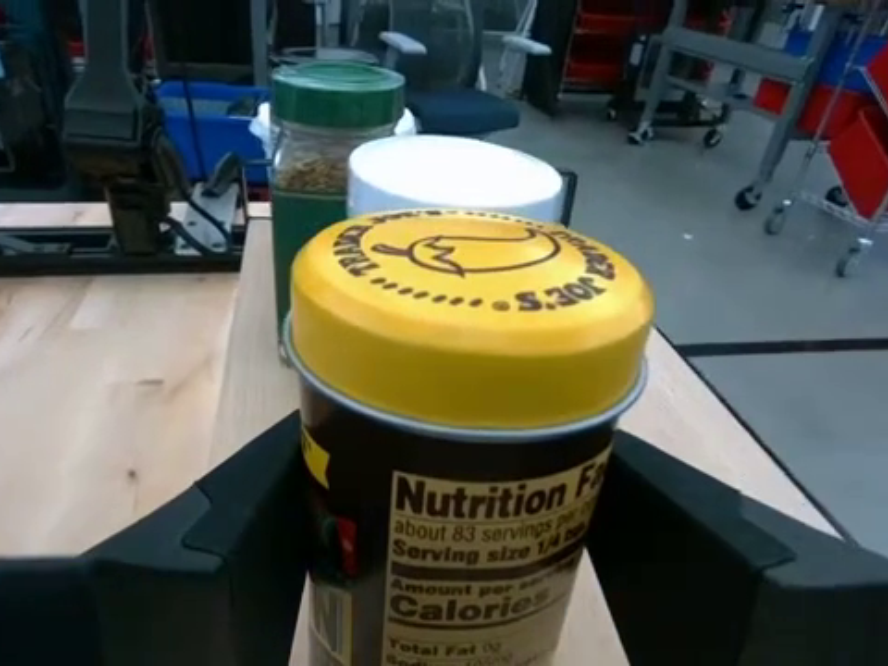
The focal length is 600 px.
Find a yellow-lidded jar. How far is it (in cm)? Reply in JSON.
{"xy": [467, 333], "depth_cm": 6.5}
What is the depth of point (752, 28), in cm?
344.0
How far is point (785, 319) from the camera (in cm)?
215.6
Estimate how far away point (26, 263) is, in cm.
57.3
